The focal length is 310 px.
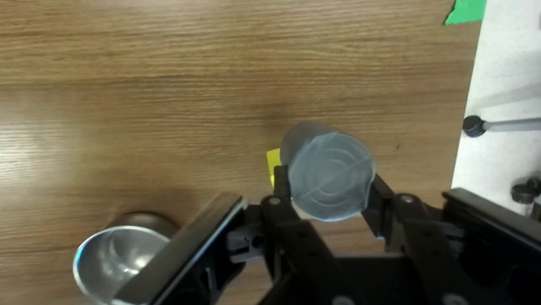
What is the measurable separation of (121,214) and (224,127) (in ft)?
0.52

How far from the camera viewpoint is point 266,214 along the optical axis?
0.12 metres

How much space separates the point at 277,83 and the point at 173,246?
24.1 centimetres

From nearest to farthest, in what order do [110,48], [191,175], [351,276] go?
[351,276] < [110,48] < [191,175]

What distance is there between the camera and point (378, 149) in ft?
1.14

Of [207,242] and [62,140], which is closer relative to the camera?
[207,242]

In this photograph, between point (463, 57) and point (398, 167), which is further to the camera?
point (398, 167)

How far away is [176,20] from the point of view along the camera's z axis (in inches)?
11.28

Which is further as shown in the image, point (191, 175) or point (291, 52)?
point (191, 175)

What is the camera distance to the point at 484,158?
1.29 meters

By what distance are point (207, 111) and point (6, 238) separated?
0.28 m

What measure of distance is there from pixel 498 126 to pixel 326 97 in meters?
1.13

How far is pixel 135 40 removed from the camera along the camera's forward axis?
0.29 meters

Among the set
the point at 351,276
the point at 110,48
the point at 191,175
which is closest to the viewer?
the point at 351,276

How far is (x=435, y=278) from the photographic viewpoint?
0.08 m

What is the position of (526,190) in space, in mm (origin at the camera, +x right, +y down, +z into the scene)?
(1091, 158, 1333)

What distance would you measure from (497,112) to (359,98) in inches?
45.11

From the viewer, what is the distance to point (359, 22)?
29.6 centimetres

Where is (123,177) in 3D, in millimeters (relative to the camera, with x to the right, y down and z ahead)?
(-162, 25, 337)

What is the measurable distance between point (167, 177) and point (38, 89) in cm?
14.8

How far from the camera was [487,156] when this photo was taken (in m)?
1.29

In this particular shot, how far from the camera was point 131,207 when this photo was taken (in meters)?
0.35

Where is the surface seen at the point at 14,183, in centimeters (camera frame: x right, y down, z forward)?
(-27.6, 3.2, 33.2)
